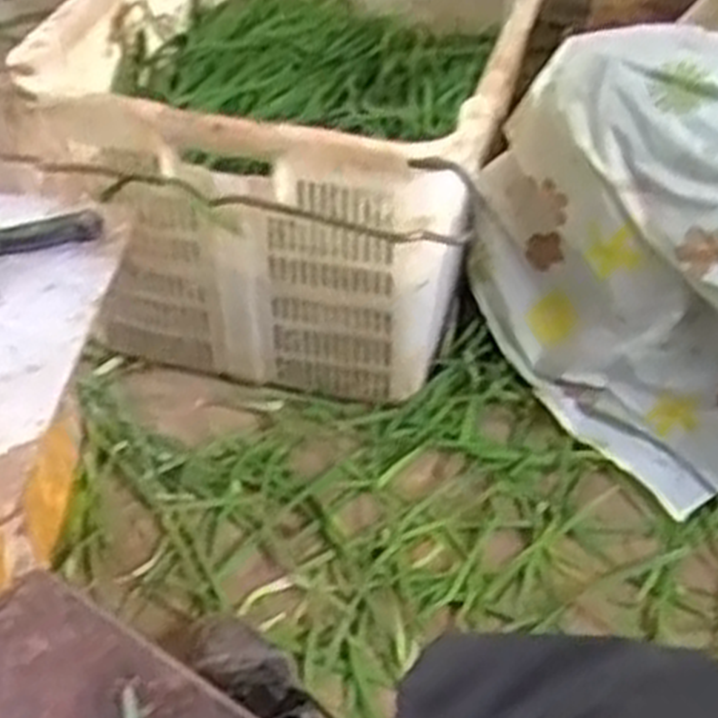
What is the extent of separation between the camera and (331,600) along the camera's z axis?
3.714 feet

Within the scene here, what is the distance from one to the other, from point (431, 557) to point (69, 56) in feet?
2.05

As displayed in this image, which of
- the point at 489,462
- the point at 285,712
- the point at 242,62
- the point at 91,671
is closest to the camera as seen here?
the point at 91,671

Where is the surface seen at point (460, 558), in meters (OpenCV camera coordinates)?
(0.101, 0.198, 1.168)

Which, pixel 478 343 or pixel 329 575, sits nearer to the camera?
pixel 329 575

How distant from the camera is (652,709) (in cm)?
53.6

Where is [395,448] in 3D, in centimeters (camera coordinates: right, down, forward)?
(4.0, 9.7, 129.2)

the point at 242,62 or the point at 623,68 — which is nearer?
the point at 623,68

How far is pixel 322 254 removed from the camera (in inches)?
45.91

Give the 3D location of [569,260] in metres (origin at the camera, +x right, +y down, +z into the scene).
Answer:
(0.215, -0.101, 1.207)

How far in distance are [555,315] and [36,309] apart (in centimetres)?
55.4

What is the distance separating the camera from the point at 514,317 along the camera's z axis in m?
1.29

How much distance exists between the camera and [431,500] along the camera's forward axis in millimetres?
1225

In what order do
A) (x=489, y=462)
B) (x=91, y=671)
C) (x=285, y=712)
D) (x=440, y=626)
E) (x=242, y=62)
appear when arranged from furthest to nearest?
(x=242, y=62)
(x=489, y=462)
(x=440, y=626)
(x=285, y=712)
(x=91, y=671)

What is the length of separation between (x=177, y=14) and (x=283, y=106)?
19.4cm

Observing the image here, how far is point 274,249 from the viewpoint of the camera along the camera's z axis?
1175mm

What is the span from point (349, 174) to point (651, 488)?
18.26 inches

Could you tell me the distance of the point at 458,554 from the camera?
1.18 metres

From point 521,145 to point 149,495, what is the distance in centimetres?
51.4

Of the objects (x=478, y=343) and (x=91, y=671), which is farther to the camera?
(x=478, y=343)

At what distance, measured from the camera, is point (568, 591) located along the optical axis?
3.791 ft

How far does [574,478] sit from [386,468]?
19.9 centimetres

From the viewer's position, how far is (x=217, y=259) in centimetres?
121.4
